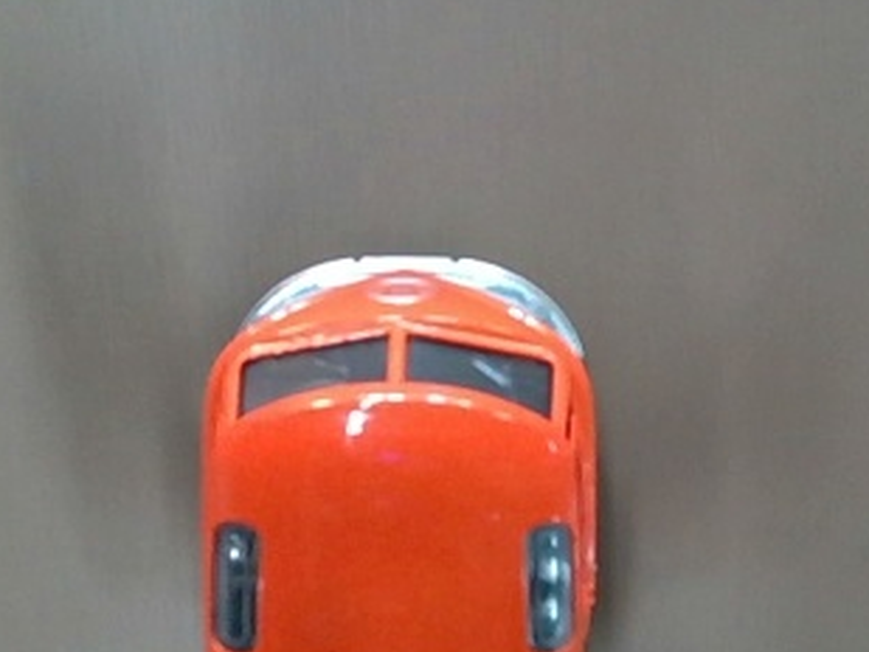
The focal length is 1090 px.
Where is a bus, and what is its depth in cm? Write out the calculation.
Pixel: (397, 420)
Opposite edges: (206, 625), (589, 625)
Size in the image = 589 - 206 = 383 px
Actual size ~ 4.3 cm
Distance = focal length * actual size / size in the image = 1090 * 4.3 / 383 = 12.2 cm
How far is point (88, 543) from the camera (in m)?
0.165
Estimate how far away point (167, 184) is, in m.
0.160
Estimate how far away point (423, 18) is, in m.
0.159
